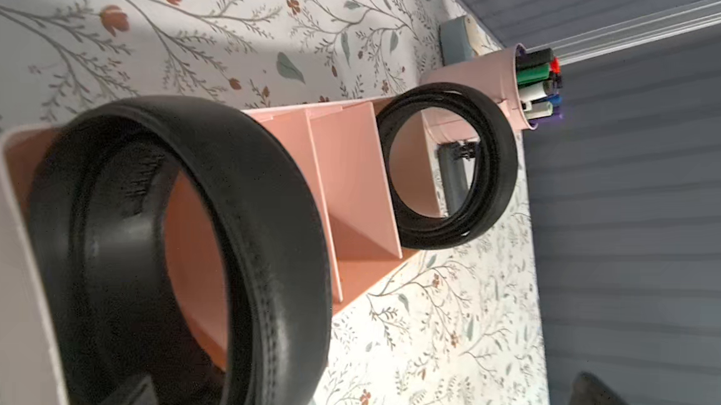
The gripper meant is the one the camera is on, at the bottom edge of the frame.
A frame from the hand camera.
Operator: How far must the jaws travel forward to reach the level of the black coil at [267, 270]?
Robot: The black coil at [267, 270] is 0.025 m ahead.
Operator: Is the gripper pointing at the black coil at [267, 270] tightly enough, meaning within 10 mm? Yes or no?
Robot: No
